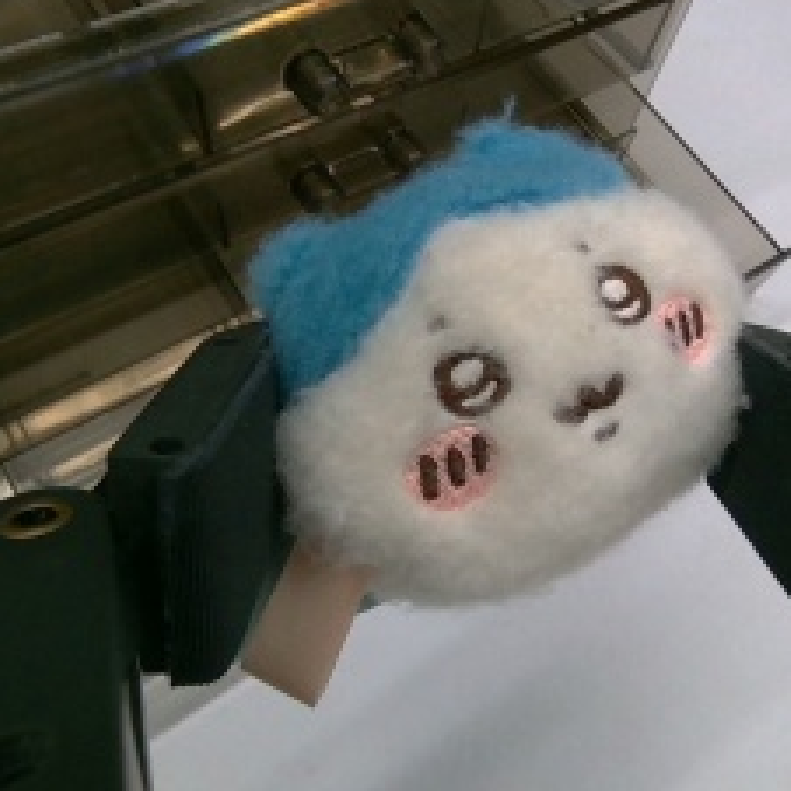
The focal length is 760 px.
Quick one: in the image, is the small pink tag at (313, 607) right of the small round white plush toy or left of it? Left
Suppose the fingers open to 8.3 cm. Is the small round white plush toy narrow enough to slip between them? Yes
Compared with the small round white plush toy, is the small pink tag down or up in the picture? Down
